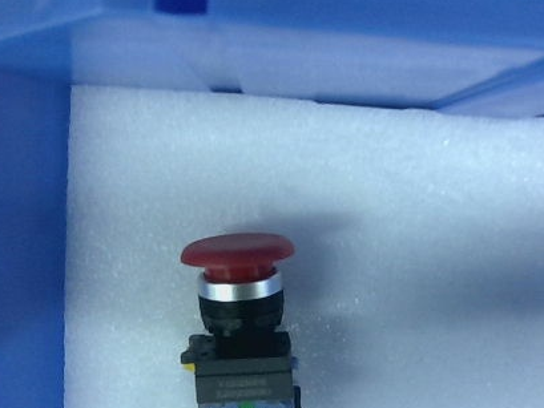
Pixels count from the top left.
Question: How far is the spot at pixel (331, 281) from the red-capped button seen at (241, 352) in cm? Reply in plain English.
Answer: That's roughly 4.8 cm.

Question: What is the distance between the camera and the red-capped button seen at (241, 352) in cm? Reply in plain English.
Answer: Its depth is about 20.6 cm.

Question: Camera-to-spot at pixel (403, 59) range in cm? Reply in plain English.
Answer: The depth is 14.2 cm.

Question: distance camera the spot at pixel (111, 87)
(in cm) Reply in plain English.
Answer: 23.1 cm or so.

